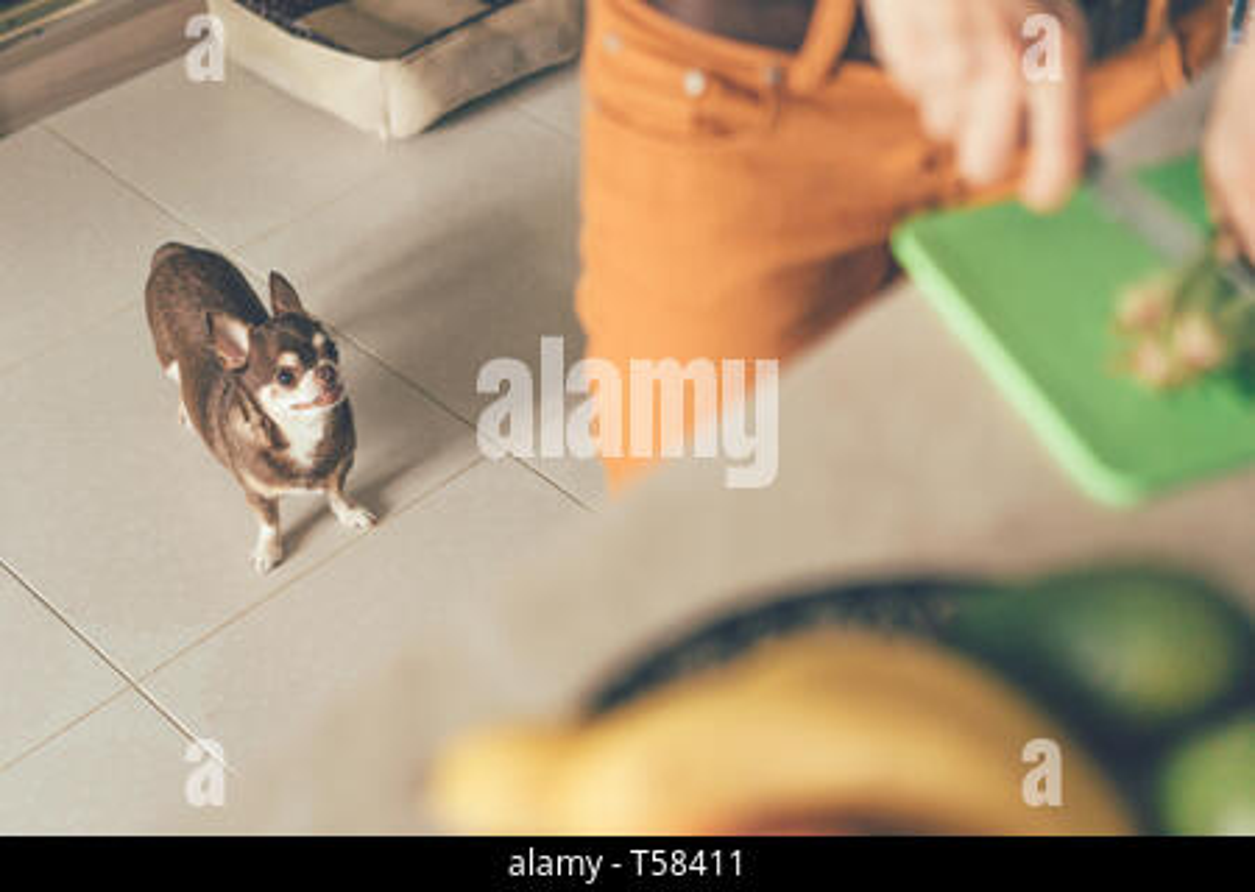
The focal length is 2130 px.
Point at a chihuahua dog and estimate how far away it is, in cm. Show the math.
Position in the image: (255, 386)
Edges: (171, 243), (355, 528)
Size in pixels = sqrt((355 - 171)^2 + (528 - 243)^2) = 339 px
Physical size ≈ 29.0 cm
Depth = focal length * physical size / size in pixels = 2130 * 29.0 / 339 = 182.2 cm
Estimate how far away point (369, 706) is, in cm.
101.4
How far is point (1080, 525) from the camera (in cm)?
106.6
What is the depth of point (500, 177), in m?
2.292
